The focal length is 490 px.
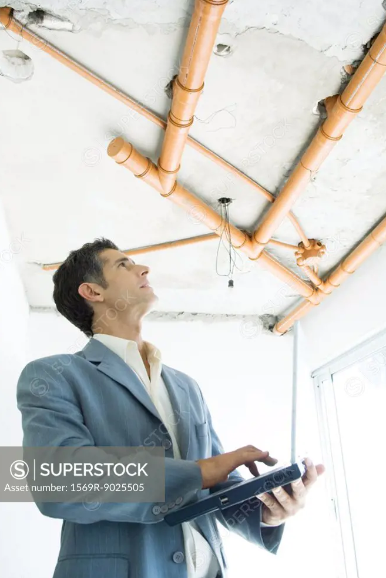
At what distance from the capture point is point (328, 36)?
1663 mm

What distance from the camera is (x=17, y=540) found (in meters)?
2.74

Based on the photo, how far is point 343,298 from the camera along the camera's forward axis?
320 centimetres

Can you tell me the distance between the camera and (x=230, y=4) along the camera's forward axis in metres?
1.55

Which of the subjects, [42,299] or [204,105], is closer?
[204,105]

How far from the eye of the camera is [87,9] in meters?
1.56

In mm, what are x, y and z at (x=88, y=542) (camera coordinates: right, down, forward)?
(-171, 414, 797)

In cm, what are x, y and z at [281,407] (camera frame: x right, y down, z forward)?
(65, 88, 361)

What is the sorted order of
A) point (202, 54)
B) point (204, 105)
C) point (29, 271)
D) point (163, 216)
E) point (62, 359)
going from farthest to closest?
point (29, 271)
point (163, 216)
point (204, 105)
point (202, 54)
point (62, 359)

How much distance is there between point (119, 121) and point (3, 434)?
169cm

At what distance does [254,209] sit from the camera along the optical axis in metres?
2.54

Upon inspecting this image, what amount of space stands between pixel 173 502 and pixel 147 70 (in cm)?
151

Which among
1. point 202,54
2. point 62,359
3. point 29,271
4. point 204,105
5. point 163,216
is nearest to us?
point 62,359

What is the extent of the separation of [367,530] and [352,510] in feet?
0.60

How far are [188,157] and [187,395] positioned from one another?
140cm

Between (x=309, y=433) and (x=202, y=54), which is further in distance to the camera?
(x=309, y=433)

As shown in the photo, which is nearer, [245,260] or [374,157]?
[374,157]

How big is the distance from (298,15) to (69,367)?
4.53 ft

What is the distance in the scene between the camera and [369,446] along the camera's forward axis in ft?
10.0

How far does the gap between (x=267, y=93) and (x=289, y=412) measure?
2356 mm

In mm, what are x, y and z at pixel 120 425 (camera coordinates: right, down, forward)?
(-133, 249, 890)

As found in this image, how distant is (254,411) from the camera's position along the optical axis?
11.7ft

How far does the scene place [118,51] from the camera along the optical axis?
1.70 m
